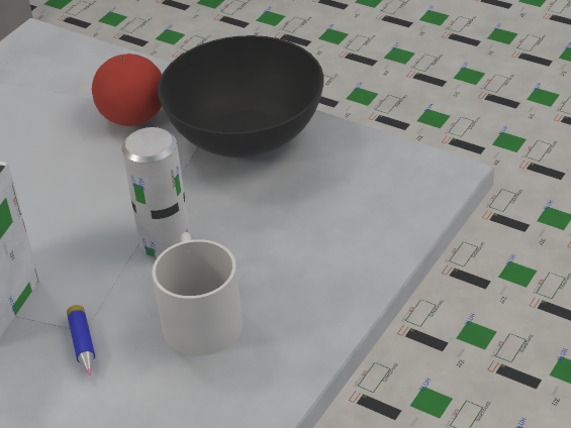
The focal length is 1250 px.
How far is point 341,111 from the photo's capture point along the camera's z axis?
8.542ft

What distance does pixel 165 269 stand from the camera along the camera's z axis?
116.8cm

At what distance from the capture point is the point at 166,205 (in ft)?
3.985

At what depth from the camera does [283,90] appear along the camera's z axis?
1430 millimetres

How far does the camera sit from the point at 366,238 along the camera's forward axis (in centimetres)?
127.0

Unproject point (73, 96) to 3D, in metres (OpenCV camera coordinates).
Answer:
(-0.253, -0.140, 1.483)

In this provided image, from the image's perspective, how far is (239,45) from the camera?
1434 mm

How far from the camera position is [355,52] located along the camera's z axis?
108.60 inches

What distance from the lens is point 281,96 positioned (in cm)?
143.1

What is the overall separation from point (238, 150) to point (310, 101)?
0.118m

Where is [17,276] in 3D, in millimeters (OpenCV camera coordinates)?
(-260, 60, 1205)

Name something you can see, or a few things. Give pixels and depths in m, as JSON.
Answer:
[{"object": "can", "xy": [156, 189], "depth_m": 1.198}, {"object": "marker", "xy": [81, 336], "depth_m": 1.166}]

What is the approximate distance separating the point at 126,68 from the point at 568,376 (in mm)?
1007

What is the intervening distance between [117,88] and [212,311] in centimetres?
35.9

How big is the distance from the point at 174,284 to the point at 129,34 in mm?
1763
